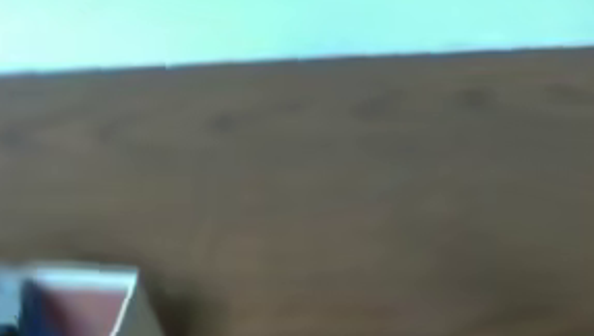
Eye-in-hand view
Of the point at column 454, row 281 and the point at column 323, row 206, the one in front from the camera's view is the point at column 454, row 281.
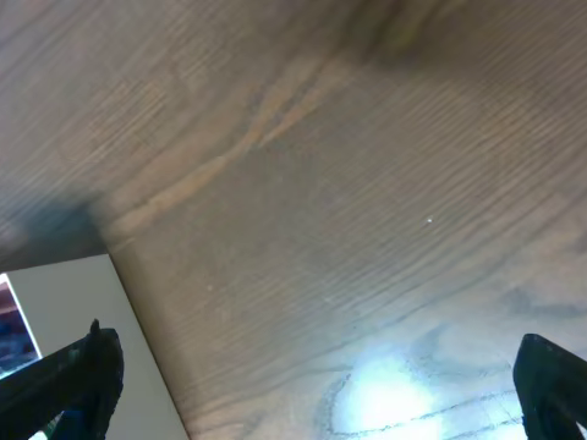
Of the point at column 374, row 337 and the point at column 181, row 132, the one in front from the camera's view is the point at column 374, row 337.
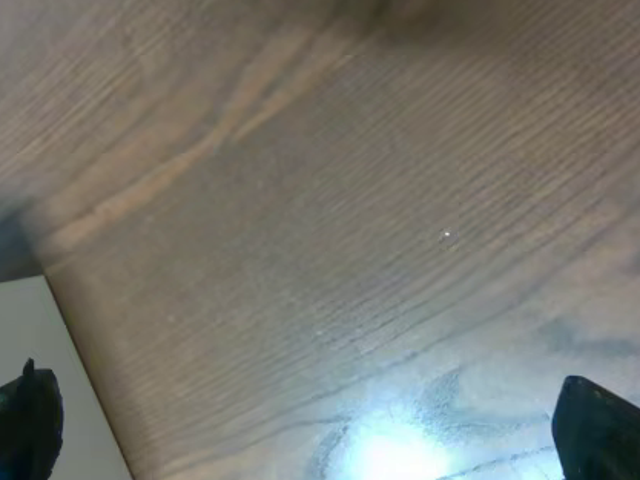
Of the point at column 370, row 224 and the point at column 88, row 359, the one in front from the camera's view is the point at column 370, row 224.
